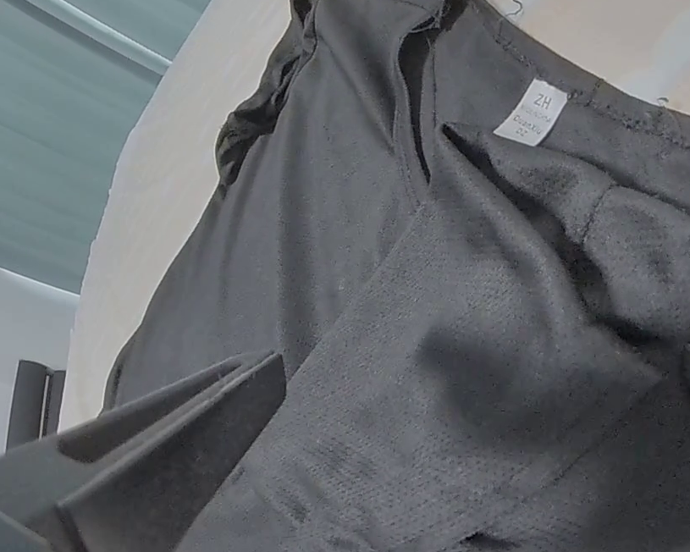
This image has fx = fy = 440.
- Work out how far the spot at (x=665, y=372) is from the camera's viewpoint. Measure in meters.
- 0.085m
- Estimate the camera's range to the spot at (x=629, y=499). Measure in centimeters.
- 8.5cm
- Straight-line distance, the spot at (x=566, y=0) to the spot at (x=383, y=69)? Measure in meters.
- 0.104m
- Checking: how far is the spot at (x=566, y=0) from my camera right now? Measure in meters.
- 0.127m
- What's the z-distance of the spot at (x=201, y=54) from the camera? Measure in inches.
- 31.7in
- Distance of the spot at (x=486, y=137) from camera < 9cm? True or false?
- false
